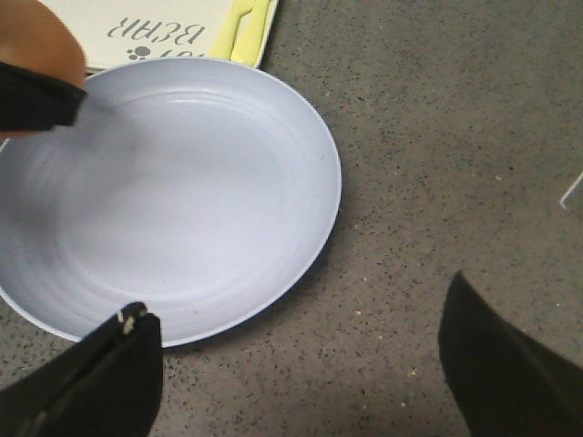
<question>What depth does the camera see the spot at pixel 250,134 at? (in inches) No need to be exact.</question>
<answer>14 in.</answer>
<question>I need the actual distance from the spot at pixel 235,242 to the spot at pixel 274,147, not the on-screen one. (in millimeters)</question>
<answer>82 mm.</answer>
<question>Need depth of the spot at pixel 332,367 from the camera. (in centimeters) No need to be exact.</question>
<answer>25 cm.</answer>
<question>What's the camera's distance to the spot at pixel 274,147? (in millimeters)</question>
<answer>334 mm.</answer>
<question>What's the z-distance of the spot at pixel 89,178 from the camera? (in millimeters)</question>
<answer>327 mm.</answer>
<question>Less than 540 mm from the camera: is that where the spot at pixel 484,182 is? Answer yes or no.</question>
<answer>Yes.</answer>
